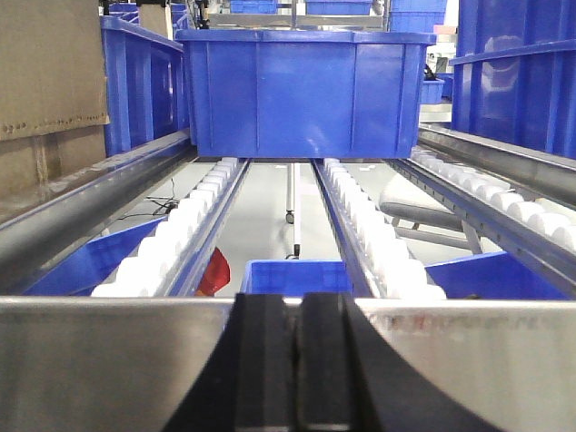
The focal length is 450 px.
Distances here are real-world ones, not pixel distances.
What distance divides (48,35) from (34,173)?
0.127 metres

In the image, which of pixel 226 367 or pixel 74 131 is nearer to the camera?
pixel 226 367

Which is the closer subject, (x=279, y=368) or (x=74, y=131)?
(x=279, y=368)

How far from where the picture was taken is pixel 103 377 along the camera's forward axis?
0.171m

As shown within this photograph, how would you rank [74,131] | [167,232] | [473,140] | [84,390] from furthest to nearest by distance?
[473,140]
[74,131]
[167,232]
[84,390]

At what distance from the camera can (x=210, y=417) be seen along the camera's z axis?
7.1cm

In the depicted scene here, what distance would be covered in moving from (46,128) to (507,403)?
1.389 feet

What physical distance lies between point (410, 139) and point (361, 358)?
2.111ft

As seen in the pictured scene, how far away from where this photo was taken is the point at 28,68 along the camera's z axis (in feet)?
1.253

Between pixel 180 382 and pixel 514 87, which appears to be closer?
pixel 180 382

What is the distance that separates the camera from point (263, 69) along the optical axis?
2.086 ft

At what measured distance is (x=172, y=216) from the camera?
385 mm

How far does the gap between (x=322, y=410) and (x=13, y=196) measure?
377mm

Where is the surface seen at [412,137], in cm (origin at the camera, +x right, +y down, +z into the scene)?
(18.9, -12.0, 68.4)

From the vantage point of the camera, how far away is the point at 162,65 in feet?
2.496

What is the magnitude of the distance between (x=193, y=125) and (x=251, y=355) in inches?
24.91

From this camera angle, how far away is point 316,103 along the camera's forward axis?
0.648 metres

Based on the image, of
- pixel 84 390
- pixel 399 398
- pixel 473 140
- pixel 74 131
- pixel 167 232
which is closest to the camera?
pixel 399 398

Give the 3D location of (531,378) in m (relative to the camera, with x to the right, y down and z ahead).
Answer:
(0.094, 0.062, 0.177)

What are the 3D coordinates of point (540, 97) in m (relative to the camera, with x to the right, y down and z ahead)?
(0.372, -0.176, 0.665)

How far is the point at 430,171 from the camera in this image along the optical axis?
1.984 ft

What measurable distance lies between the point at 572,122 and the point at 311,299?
0.616 metres

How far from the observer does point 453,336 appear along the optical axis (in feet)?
0.577
